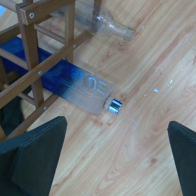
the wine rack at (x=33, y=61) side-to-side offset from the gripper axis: 5.7 inches left
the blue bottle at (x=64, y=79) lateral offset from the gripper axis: 4.4 inches left
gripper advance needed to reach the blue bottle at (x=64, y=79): 7.2 inches
